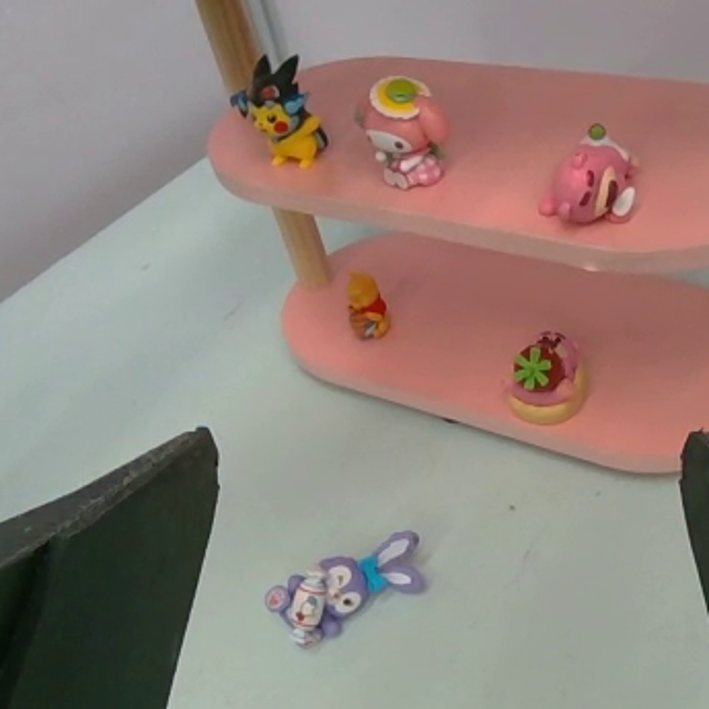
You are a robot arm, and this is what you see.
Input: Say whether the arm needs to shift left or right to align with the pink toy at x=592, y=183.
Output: right
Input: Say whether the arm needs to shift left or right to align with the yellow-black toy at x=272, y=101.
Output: left
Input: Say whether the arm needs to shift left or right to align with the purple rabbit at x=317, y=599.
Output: left
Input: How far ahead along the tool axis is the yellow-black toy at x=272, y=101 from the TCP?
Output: Something like 32.5 cm.
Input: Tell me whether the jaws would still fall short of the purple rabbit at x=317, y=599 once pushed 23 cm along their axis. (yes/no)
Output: no
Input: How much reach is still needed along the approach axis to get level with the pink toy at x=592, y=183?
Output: Close to 22.9 cm.
